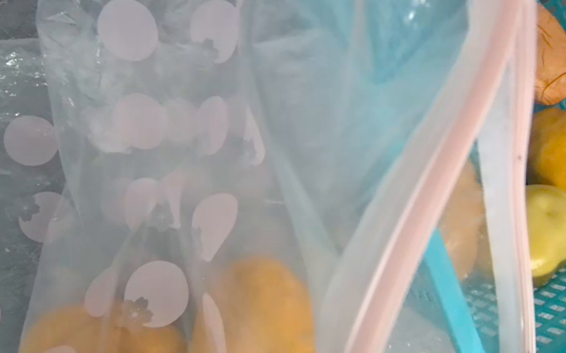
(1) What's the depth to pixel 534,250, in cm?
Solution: About 25.2 cm.
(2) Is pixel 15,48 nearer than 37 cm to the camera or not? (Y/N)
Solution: Y
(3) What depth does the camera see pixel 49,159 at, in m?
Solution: I'd say 0.248 m.
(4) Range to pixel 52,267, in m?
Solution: Looks like 0.234 m.
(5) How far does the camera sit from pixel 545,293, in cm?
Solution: The camera is 24.7 cm from pixel 545,293.
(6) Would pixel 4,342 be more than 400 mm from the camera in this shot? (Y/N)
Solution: N
